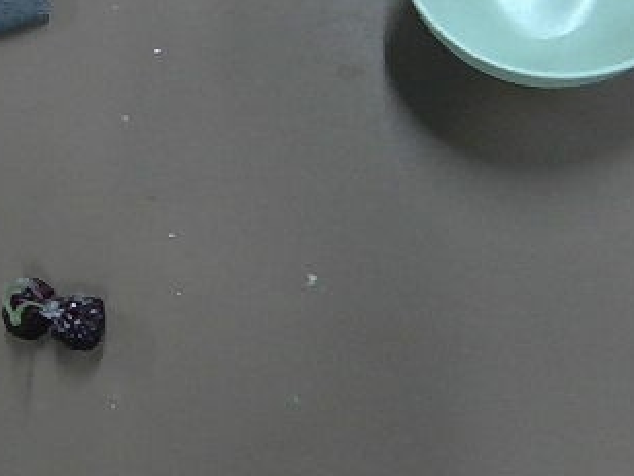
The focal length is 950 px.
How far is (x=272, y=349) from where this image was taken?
0.43 meters

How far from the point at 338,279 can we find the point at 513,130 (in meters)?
0.10

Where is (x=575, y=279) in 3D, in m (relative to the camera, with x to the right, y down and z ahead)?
(0.112, 0.017, 0.429)

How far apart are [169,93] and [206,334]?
0.391 feet

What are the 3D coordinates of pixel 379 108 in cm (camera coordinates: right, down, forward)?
(3.0, -6.1, 45.0)

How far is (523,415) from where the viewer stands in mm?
420

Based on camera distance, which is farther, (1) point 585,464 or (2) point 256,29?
(2) point 256,29

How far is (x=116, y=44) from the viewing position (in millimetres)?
469

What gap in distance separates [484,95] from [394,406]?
0.15 meters

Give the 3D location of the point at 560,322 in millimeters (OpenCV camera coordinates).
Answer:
(104, 36, 426)

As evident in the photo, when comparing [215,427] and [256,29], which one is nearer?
[215,427]

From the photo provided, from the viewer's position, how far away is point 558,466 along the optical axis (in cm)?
41.6

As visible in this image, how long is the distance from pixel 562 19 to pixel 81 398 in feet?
0.92

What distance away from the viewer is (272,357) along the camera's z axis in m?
0.43

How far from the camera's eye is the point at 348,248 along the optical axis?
439 millimetres

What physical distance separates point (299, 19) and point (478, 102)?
0.10m

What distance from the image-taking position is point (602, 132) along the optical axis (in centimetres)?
43.9

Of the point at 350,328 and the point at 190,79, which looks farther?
the point at 190,79

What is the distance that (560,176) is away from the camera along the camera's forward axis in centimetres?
43.7

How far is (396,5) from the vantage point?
0.46m

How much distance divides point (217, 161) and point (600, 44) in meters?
0.18
